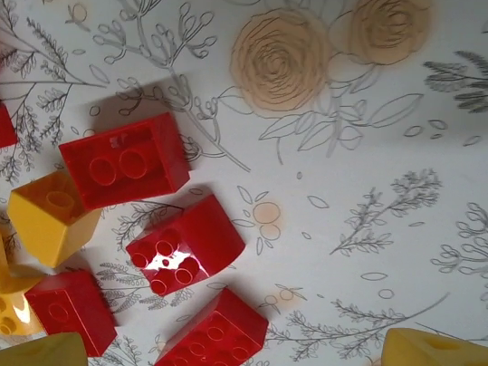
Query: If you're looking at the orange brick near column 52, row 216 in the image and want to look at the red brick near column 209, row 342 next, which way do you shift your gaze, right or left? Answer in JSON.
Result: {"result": "right"}
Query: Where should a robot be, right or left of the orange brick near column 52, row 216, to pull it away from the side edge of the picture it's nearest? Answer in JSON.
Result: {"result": "right"}
